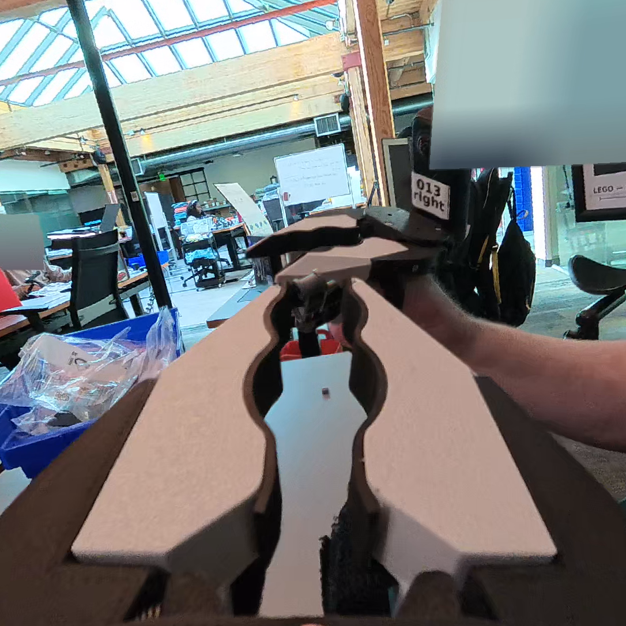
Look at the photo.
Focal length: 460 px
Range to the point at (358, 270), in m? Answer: Roughly 0.304 m from the viewpoint.
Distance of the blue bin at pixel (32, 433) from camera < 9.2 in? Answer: no
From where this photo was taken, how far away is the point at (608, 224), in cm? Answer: About 370.2 cm.
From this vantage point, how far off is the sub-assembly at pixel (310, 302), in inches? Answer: Its depth is about 5.7 in.
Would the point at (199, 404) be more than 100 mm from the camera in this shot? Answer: no
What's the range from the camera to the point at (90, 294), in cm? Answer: It's roughly 239.0 cm from the lens.
